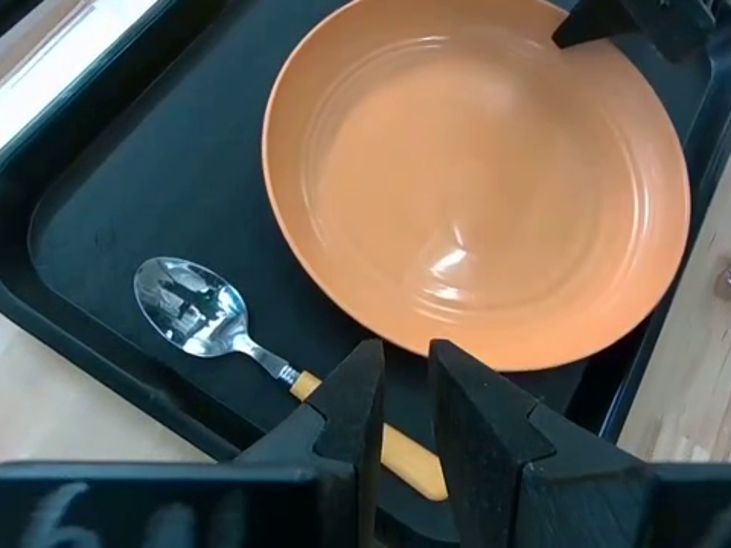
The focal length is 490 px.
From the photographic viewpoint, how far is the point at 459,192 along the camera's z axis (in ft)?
0.992

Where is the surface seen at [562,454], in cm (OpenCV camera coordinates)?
(2.4, 2.2, 6.0)

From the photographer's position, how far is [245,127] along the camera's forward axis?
30.7 centimetres

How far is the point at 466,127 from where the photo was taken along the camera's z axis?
0.317 m

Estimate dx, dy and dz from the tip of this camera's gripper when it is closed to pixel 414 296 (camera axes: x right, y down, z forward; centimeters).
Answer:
(1.8, -0.8, 16.9)

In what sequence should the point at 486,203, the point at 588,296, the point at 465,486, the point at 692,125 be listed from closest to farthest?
the point at 465,486
the point at 588,296
the point at 486,203
the point at 692,125

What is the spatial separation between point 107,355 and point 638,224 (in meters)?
0.298

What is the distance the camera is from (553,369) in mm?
282

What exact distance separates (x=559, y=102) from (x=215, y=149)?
0.733 feet

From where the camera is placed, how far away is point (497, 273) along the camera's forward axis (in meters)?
0.288

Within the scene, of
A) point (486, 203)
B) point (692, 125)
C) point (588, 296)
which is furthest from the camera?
point (692, 125)

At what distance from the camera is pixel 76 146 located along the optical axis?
0.285 meters

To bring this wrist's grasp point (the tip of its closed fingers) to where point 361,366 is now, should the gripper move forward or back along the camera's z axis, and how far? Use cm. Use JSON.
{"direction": "back", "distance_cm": 2.0}

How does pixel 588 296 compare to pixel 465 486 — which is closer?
pixel 465 486

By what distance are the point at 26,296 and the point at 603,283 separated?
0.307m

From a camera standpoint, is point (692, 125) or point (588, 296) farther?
point (692, 125)

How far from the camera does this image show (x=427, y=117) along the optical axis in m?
0.315

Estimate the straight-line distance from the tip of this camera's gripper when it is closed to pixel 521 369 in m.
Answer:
0.165

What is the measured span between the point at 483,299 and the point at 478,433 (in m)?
0.215

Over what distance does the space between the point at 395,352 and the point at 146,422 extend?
134 mm

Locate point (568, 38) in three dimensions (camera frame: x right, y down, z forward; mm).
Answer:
(130, -151, 314)

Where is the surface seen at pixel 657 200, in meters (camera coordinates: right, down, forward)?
(0.171, -0.043, 0.287)

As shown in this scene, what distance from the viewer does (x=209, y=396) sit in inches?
10.03

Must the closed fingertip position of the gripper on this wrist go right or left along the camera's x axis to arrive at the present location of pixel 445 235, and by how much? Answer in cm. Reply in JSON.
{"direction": "right", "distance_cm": 3.7}

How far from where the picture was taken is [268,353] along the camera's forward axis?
10.24 inches

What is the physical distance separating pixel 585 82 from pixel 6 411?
1.256 feet

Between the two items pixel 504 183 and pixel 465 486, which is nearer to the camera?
pixel 465 486
